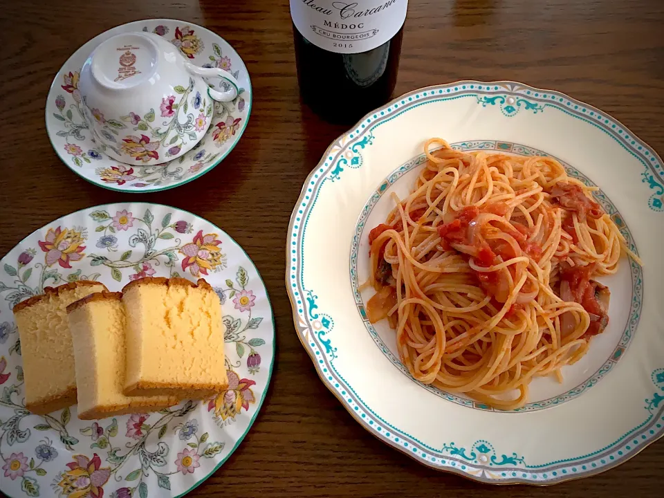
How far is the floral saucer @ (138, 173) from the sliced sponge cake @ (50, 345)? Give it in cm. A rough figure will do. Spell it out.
Thirteen centimetres.

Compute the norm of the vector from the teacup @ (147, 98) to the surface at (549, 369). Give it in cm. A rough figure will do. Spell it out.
Thirty-one centimetres.

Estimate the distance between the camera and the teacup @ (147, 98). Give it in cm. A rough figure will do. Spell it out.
Fifty centimetres.

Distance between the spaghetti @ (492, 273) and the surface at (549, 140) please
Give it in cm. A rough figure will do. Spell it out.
Twelve centimetres.

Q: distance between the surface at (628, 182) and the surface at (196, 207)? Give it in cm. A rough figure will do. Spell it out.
Thirty centimetres.

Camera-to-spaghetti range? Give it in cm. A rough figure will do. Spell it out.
Forty-nine centimetres.

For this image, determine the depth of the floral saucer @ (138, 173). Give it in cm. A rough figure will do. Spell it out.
Fifty-four centimetres.

